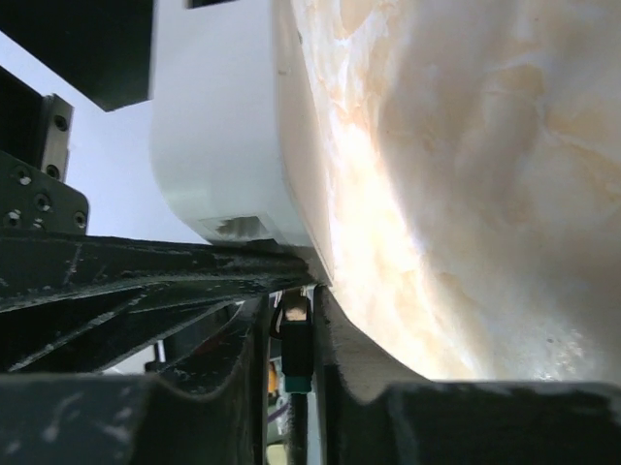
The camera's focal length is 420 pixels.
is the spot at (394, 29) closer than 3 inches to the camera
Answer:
No.
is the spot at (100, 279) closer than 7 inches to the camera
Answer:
Yes.
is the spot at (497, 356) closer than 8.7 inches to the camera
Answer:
Yes.
